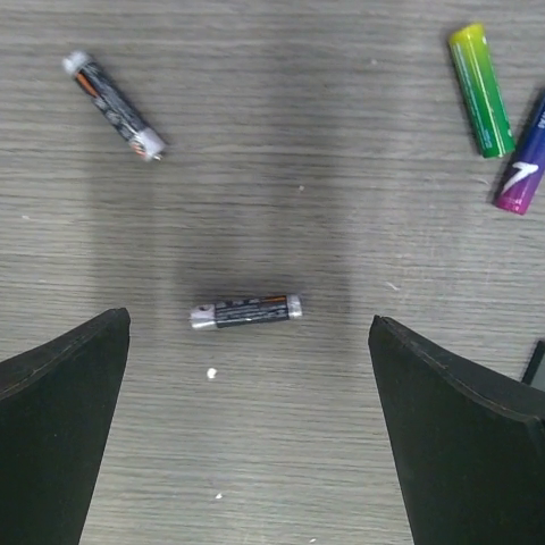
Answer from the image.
**Question:** Horizontally speaking, is the dark silver battery near x=283, y=307 right of the tool tip?
Options: No | Yes
**Answer:** Yes

**Question:** Say whether the arm needs to shift left or right to align with the blue battery near x=533, y=156.
Options: left | right
**Answer:** right

**Question:** if the hand moves 0.0069 metres straight ahead, does it still fall short of the dark silver battery near x=283, y=307
Options: Yes | No
**Answer:** Yes

**Question:** What's the depth of the blue battery near x=533, y=156 in this frame?
Options: 0.070 metres | 0.148 metres
**Answer:** 0.148 metres

